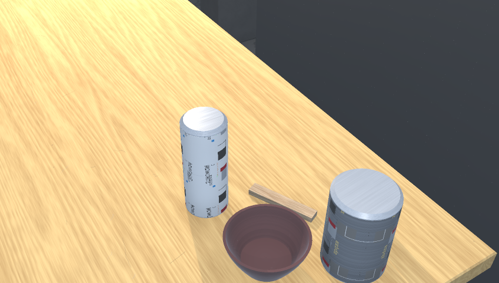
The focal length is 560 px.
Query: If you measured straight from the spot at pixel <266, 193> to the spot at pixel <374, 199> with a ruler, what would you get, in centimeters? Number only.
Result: 18.1
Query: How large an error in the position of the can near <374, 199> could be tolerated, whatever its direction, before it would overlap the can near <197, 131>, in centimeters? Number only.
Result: 12.6
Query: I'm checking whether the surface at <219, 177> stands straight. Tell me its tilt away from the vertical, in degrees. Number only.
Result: 0
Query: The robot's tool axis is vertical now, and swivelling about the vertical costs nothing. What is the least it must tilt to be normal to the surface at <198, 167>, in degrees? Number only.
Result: 90
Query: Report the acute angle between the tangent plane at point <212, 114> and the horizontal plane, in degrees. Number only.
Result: 0
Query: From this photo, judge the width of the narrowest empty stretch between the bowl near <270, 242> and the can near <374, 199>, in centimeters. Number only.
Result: 1.3
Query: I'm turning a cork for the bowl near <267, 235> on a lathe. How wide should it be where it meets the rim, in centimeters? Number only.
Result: 9.0
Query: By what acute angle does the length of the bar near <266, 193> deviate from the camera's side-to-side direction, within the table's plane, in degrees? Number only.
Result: 32
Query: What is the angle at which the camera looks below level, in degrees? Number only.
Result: 39
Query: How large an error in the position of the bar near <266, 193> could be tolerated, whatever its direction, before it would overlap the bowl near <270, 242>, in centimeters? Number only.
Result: 4.4
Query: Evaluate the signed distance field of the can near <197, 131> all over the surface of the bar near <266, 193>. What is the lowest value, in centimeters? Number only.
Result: 2.9
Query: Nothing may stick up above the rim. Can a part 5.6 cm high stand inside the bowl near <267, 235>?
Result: No
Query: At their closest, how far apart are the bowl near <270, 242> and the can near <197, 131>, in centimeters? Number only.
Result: 3.9
